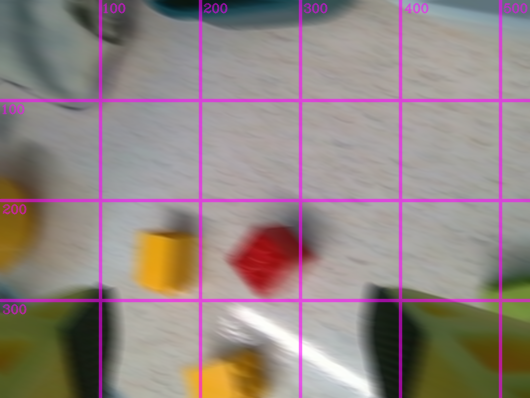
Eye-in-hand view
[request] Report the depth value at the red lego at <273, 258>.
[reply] around 10.9 in
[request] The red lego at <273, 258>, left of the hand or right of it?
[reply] right
